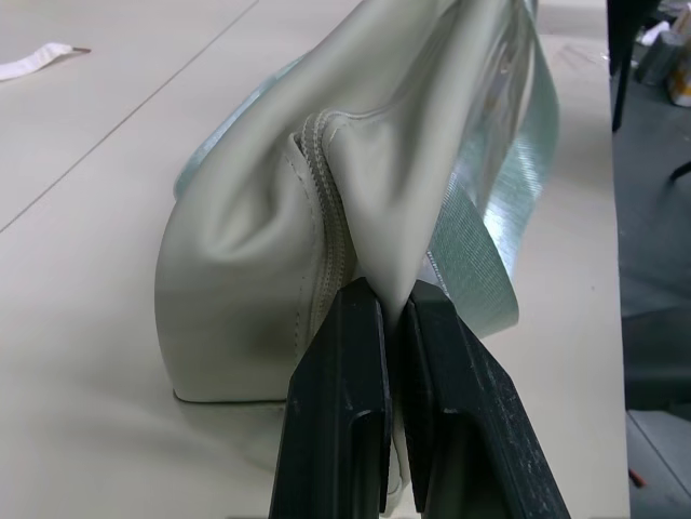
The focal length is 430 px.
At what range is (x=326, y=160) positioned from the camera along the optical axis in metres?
0.092

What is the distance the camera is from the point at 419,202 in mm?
83

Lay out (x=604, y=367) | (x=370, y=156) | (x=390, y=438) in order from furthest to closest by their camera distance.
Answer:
(x=604, y=367) → (x=370, y=156) → (x=390, y=438)

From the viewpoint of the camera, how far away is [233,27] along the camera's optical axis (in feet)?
1.451

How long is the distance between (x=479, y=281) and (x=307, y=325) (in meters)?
0.056

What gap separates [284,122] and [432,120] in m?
0.037

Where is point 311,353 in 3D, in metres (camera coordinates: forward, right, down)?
(0.068, -0.005, 0.014)

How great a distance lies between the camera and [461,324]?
7.2cm

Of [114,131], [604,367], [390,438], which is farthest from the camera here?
[114,131]

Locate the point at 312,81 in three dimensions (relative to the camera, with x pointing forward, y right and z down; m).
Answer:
(0.113, -0.009, -0.049)

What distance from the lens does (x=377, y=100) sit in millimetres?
120

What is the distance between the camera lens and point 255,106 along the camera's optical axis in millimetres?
107

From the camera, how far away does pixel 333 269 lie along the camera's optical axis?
0.311 feet

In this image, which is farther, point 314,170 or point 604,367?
point 604,367

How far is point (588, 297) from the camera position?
250mm

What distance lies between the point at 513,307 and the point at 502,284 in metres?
0.011

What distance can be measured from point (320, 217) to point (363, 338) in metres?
0.034

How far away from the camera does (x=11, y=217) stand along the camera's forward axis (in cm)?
27.5

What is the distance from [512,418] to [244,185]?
7.2 cm

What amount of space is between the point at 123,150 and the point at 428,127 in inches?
11.72

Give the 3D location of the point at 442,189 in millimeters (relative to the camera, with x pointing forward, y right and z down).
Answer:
(88, 20, -15)

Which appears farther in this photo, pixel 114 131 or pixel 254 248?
pixel 114 131
